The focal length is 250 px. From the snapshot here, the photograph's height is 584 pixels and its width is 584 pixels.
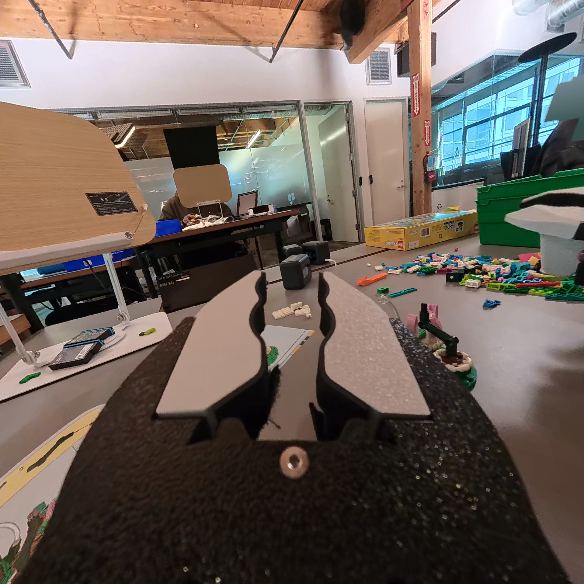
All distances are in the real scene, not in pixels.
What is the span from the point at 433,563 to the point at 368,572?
0.035 ft

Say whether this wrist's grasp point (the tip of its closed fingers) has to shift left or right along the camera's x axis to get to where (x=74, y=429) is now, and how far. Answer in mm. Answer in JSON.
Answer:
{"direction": "left", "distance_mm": 184}

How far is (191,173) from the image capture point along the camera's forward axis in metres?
1.539

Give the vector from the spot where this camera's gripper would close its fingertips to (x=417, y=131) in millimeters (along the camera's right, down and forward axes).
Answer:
(1679, -2139, 3143)

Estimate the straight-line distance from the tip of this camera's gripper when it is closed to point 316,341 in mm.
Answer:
178

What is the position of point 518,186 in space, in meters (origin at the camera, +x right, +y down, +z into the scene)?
(0.443, -0.207, 0.480)

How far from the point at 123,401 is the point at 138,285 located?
205.6 cm

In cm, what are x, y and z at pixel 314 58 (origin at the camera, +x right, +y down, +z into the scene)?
(33.7, -357.6, 374.8)

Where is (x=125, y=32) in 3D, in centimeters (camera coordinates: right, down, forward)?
(-191.7, -299.4, 282.6)

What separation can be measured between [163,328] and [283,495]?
0.441 m

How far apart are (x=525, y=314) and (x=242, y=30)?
4.666 metres

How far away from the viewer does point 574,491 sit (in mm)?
124

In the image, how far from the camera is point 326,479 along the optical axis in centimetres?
4.7

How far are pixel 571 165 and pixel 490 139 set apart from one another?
393.9 cm

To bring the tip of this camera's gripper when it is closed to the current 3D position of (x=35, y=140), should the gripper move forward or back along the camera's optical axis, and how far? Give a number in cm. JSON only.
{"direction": "forward", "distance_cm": 22.3}

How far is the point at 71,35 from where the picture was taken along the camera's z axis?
2.672 meters

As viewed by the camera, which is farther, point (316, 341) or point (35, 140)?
point (35, 140)

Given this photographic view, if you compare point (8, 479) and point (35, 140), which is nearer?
point (8, 479)

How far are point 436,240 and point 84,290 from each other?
6.151 ft

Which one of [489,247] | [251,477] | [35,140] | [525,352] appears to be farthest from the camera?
[489,247]

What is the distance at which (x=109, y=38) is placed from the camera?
2.785 meters

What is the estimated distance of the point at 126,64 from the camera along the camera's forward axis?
2.935m

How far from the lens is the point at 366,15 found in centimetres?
347.2

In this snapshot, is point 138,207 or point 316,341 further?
point 138,207

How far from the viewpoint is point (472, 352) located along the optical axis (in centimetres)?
23.6

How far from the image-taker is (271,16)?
3326mm

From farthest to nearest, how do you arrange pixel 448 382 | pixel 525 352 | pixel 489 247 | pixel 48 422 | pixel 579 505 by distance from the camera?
pixel 489 247 > pixel 48 422 > pixel 525 352 > pixel 579 505 > pixel 448 382
